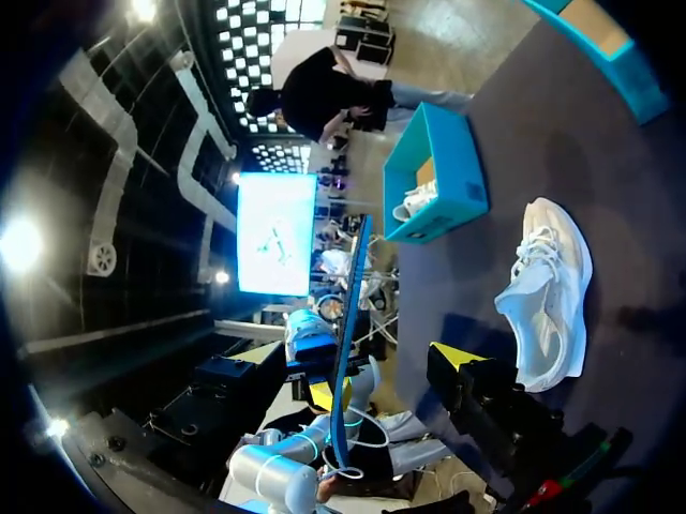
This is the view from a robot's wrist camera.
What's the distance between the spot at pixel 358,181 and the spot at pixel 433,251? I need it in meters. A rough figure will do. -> 5.4 meters
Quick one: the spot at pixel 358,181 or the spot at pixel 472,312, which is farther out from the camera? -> the spot at pixel 358,181
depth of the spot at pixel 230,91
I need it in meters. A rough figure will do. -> 4.0 meters
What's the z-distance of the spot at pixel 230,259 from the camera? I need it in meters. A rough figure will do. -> 6.0 meters
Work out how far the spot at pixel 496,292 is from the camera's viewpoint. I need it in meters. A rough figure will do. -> 0.4 meters
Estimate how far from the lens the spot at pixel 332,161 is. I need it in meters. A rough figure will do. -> 6.4 meters
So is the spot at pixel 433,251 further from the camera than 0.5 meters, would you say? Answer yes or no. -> yes
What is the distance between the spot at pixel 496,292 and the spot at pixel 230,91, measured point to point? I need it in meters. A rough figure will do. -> 6.9 meters
